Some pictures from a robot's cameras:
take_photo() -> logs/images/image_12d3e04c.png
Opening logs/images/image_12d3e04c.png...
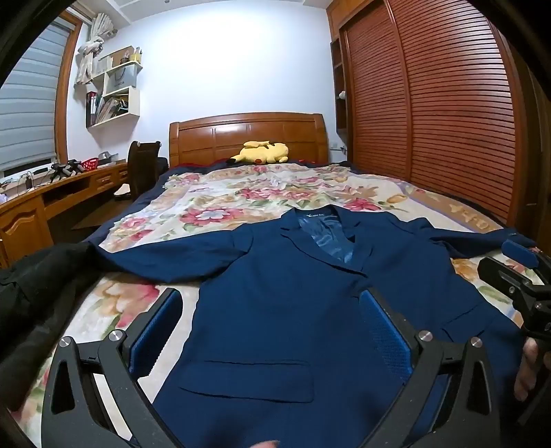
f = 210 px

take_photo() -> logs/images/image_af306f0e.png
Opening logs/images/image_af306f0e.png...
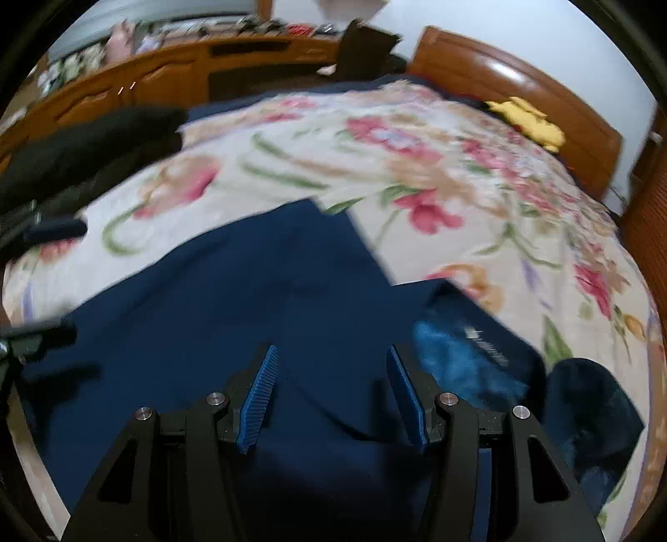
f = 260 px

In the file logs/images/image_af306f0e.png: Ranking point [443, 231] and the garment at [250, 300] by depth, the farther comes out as point [443, 231].
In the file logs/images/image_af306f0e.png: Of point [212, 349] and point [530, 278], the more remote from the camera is point [530, 278].
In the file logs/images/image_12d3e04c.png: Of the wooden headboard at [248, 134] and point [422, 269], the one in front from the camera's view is point [422, 269].
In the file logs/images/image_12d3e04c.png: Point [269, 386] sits 155 mm from the camera.
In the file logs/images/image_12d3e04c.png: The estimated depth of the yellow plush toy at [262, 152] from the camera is 1537 mm.
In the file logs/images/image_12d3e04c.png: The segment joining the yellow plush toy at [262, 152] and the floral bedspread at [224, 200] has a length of 873 mm.
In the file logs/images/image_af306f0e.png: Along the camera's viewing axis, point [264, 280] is 198 mm out.
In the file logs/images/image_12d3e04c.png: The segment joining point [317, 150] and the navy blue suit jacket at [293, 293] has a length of 1728 mm.
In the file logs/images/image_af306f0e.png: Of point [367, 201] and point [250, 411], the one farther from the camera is point [367, 201].
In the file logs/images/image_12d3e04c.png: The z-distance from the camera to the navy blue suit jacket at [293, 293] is 280 mm.
